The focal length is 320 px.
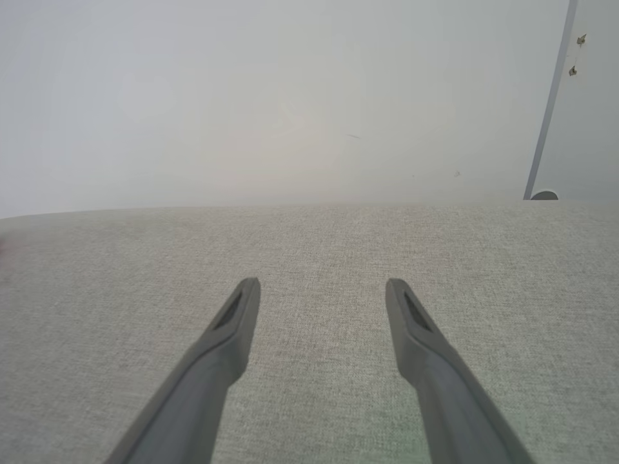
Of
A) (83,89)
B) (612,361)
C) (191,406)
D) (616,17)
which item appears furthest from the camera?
(83,89)

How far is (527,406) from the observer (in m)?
0.122

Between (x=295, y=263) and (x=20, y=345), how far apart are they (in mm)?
182

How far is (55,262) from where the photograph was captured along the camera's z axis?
0.285m

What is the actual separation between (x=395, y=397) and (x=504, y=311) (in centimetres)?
8.2

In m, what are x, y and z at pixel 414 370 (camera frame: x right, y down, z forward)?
(0.027, 0.035, 0.077)

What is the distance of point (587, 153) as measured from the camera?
465mm

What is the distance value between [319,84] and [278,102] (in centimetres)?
6.6

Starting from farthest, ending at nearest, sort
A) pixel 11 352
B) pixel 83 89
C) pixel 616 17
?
pixel 83 89 > pixel 616 17 > pixel 11 352

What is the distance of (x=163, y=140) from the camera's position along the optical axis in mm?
551

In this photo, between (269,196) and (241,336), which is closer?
(241,336)

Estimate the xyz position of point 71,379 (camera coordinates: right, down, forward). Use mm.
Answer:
(-127, 79, 165)

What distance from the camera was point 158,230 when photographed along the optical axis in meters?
0.320

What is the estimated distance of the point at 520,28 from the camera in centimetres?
38.5

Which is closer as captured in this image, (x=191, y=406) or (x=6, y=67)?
(x=191, y=406)

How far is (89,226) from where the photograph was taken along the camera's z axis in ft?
1.177

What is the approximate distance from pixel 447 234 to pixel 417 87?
279 mm

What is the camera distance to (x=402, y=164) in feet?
1.612

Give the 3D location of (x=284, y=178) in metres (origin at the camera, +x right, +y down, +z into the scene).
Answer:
(-0.041, -0.090, 0.541)

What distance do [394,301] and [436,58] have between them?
429 millimetres

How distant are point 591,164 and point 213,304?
582 millimetres

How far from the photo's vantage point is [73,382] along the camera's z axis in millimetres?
163

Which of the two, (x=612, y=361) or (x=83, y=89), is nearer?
(x=612, y=361)
